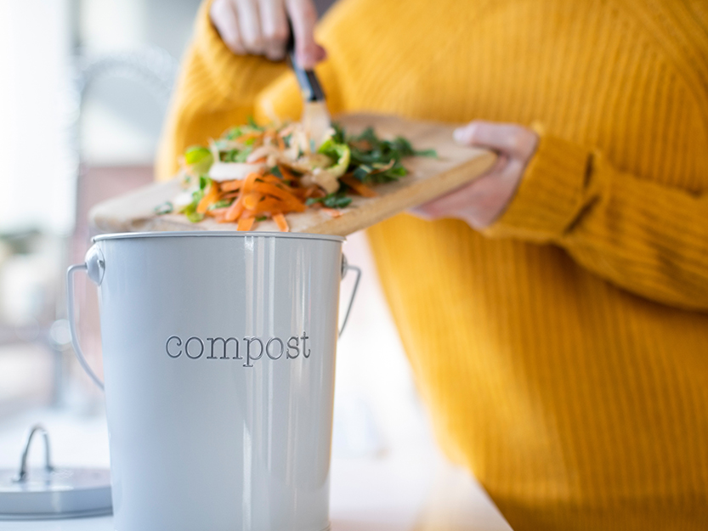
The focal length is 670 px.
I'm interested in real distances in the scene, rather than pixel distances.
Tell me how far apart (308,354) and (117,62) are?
1153 millimetres

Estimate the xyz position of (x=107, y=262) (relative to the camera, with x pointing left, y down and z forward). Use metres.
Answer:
(0.15, 0.00, 0.41)

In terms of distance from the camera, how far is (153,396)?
1.29ft

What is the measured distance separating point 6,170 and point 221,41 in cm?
211

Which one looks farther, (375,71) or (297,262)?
(375,71)

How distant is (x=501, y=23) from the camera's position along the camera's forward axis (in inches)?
35.3

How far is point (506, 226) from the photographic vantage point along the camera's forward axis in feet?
2.24

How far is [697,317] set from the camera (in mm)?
830

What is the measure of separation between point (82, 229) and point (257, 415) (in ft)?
5.50

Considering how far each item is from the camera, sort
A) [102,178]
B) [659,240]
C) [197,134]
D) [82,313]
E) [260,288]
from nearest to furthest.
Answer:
[260,288] < [659,240] < [197,134] < [82,313] < [102,178]

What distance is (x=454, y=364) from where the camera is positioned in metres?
0.90

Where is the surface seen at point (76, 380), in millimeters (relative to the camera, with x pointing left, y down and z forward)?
(599, 248, 1444)

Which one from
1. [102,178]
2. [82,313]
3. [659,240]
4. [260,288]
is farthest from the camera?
[102,178]

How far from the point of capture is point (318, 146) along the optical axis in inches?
23.9

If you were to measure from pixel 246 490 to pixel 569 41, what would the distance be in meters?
0.71

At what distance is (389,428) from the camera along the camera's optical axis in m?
1.11

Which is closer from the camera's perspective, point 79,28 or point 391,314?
point 391,314

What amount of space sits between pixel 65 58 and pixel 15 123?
0.33 m

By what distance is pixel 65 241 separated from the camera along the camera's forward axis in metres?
1.37

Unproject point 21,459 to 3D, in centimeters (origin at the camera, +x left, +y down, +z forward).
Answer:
(26, 15, 52)

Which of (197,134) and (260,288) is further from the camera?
(197,134)

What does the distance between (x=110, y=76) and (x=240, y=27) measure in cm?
197

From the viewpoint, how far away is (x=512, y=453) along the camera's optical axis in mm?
858
